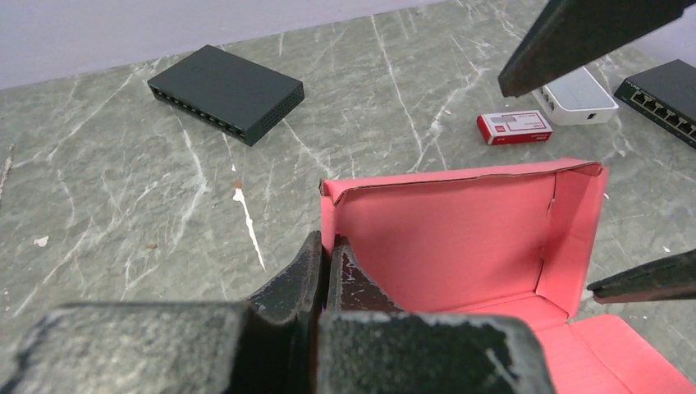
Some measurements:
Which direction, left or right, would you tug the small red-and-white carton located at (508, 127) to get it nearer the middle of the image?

left

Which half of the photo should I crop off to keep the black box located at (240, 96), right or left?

right

